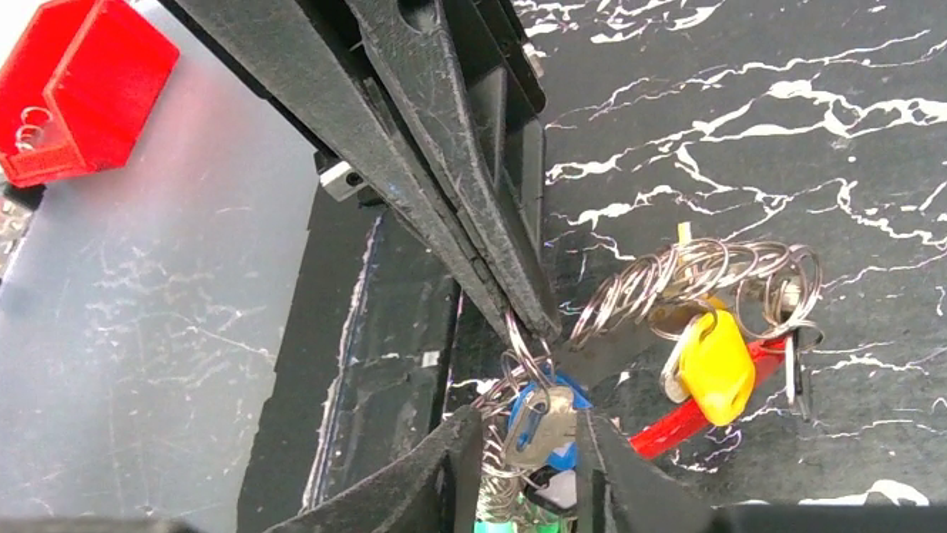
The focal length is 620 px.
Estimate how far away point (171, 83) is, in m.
0.607
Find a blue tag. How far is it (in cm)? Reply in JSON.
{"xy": [563, 381], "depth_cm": 16.8}
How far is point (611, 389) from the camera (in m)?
0.293
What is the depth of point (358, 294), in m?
0.381
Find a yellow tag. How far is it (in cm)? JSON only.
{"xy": [714, 359], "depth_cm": 16.0}
